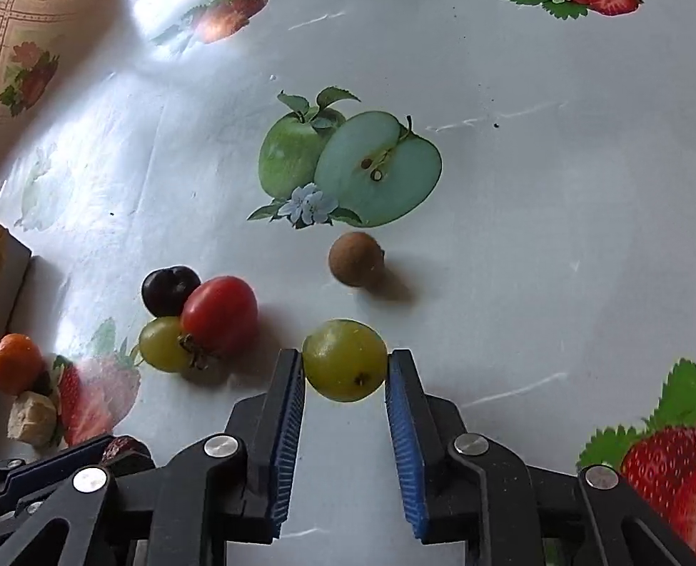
Along the camera's viewing axis, point <369, 422> is 14.4 cm out.
Between point <492, 159> and point <293, 429>, the nearer to the camera turns out to be point <293, 429>.
A straight line from point <288, 1> to point <386, 153> would be 15.9 cm long.
The depth offset of point <288, 1> relative to point <232, 472> is 17.7 cm.
